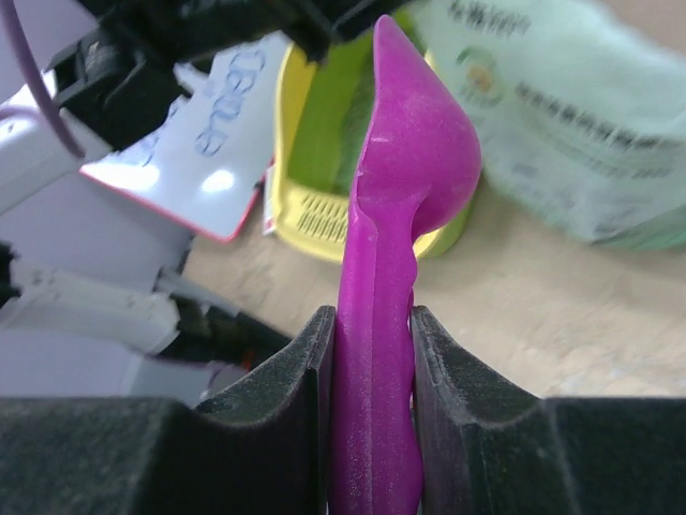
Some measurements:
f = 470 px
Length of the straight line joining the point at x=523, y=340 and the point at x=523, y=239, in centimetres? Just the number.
10.9
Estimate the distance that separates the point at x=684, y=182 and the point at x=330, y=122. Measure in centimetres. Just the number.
50.1
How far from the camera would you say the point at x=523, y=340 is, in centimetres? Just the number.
47.1
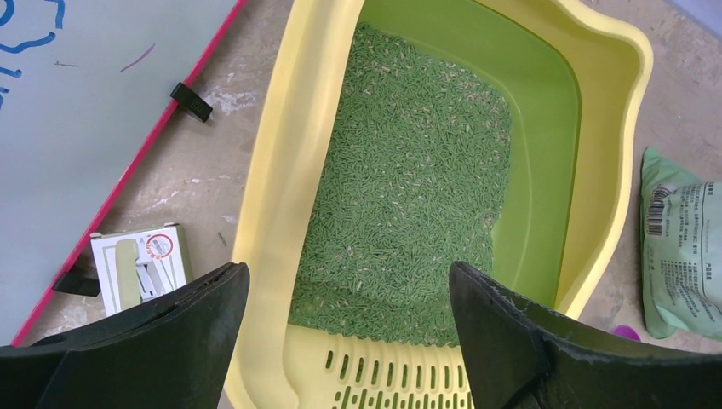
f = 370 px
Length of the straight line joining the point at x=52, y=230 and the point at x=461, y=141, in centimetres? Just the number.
34.5
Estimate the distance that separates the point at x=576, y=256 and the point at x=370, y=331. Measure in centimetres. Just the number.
19.0
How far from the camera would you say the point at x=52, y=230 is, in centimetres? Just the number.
23.3
